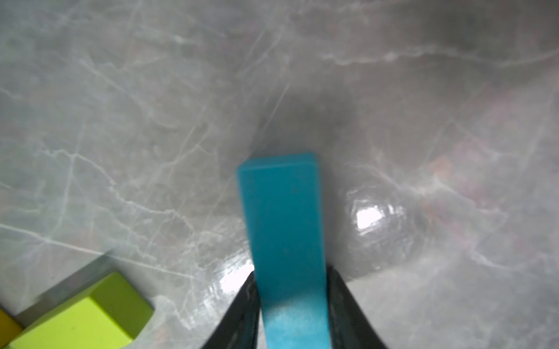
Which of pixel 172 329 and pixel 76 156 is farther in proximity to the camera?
pixel 172 329

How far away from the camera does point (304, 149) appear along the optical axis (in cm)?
7.9

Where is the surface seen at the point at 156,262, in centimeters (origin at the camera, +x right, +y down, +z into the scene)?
(-6.4, 4.3, 9.7)

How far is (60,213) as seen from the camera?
0.093 metres

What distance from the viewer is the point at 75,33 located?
73mm

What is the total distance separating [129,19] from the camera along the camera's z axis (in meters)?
0.070

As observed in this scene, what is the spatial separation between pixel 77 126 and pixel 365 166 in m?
0.120

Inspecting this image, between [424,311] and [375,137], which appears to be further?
[424,311]

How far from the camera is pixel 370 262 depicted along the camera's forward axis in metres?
0.091

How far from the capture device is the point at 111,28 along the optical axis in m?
0.072

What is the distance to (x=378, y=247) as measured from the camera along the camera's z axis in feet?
0.291

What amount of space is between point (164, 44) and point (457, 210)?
13.1cm

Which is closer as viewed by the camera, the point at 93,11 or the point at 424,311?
the point at 93,11

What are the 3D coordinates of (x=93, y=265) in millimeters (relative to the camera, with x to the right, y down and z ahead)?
(-98, 45, 100)

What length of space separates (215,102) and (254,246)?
5.4 cm

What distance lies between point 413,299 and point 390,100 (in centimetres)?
8.9

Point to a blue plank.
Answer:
[284,211]

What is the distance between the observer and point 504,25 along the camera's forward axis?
0.065 meters
